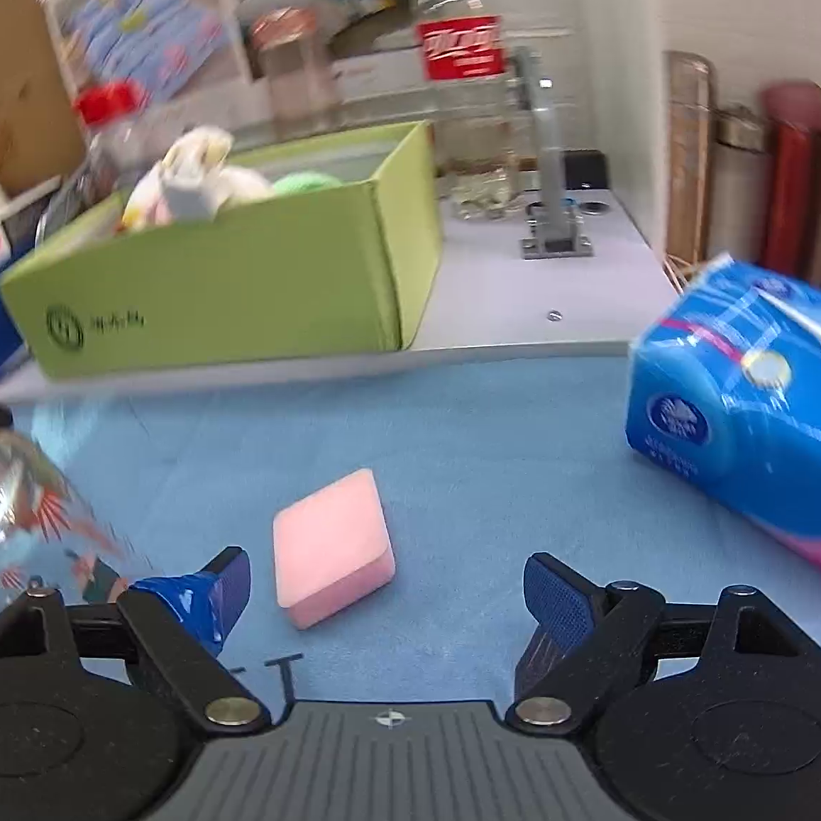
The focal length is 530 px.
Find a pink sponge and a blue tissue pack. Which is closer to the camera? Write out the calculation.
Pink sponge: at (331, 539), depth ~ 18.4 cm
Blue tissue pack: at (812, 414), depth ~ 13.0 cm
Compare the depths: 13.0 < 18.4
Closer to the camera: blue tissue pack
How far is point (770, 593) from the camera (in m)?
0.145
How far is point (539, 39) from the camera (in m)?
0.377
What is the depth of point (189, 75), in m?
0.412
